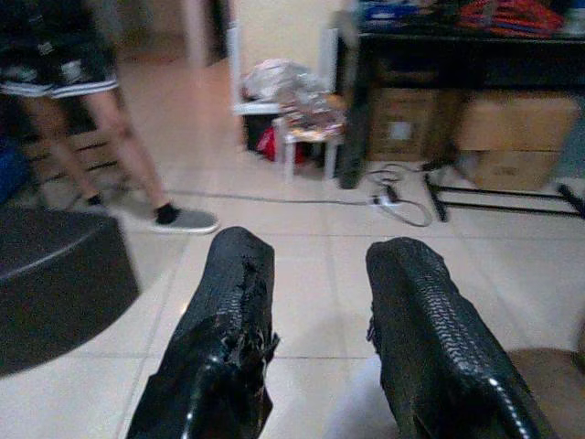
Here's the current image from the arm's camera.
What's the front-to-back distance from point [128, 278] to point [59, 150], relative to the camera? Roughly 0.174 m farther from the camera.
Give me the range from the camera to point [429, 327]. Roughly 0.065 m.
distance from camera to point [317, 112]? That's 1.539 m.
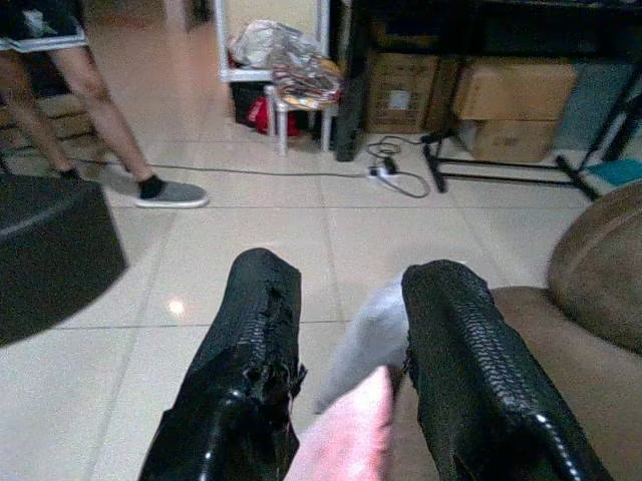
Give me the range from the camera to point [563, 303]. Roughly 0.678 m.
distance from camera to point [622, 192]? That's 0.626 m.
